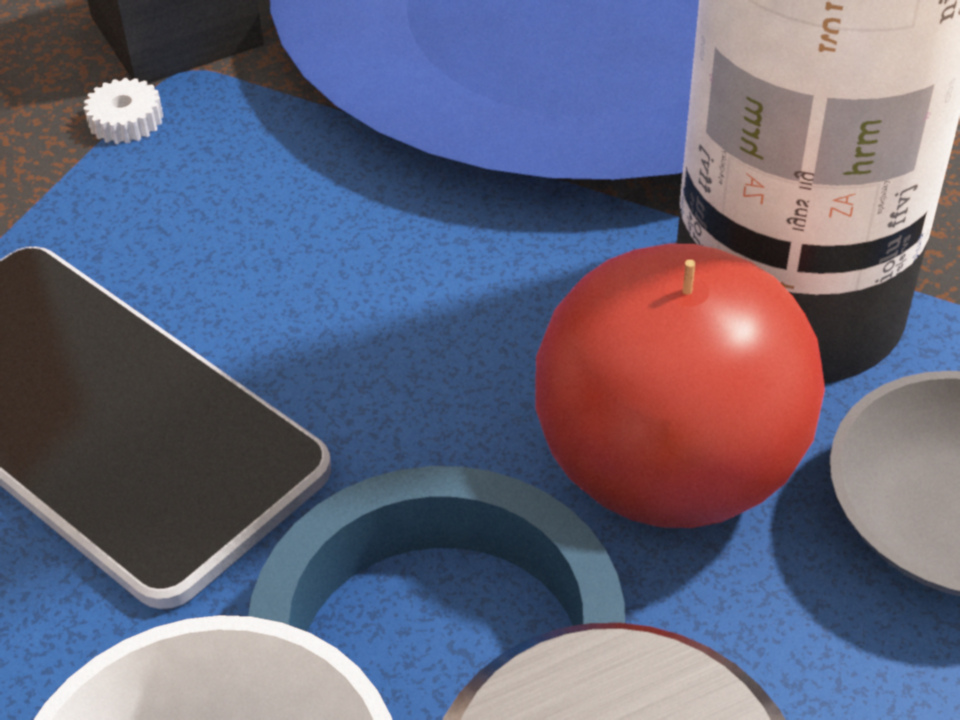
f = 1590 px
What's the z-distance of the phone at pixel 136,436 from the camera?
[a] 101 cm [b] 47 cm
=> b
Depth reading at the gear at pixel 123,111?
[a] 58 cm [b] 29 cm [c] 234 cm [d] 116 cm
=> a
From where the camera stands, is pixel 406,335 or pixel 631,27 closer?
[a] pixel 406,335 [b] pixel 631,27
=> a
farther from camera: pixel 175,102 than pixel 177,613?
[a] Yes [b] No
=> a
Compare the depth of pixel 698,607 and pixel 127,83; which is closer to the camera?
[a] pixel 698,607 [b] pixel 127,83
=> a
At what distance from the camera does pixel 177,381 appear?
[a] 24 cm [b] 101 cm [c] 11 cm [d] 49 cm
=> d
distance from the gear at pixel 123,111 to the phone at pixel 136,436?
[a] 16 cm [b] 7 cm
=> a
I want to know how far pixel 631,27 is from pixel 177,613.
[a] 30 cm [b] 21 cm [c] 15 cm [d] 42 cm
=> a
